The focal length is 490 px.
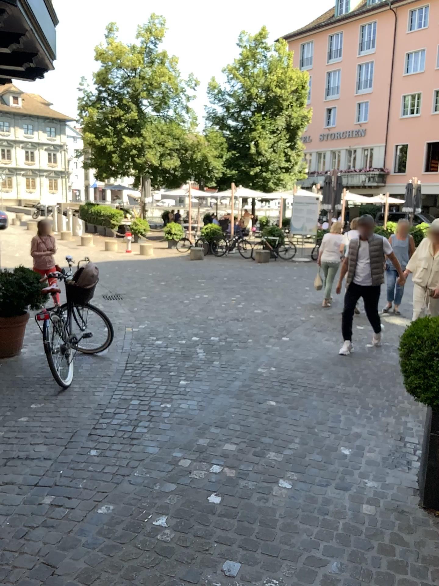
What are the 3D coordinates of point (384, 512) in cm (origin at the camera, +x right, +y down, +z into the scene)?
(92, 124, 276)

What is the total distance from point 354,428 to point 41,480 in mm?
2337

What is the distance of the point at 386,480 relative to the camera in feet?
10.2

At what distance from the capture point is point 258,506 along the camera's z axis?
2.81 meters

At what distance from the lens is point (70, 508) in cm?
274

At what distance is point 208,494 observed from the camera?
2914 mm

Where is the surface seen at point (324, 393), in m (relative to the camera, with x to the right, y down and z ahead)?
(0.98, 0.97, 4.64)

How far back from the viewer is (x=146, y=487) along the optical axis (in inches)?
117

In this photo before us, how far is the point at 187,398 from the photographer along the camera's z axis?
4.45 m

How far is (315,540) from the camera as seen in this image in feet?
8.27

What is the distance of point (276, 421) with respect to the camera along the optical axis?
400 cm

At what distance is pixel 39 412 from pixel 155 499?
5.41 ft

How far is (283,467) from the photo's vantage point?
3254mm

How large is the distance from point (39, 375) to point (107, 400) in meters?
1.02

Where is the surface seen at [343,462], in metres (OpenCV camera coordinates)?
(0.83, 1.16, 3.34)
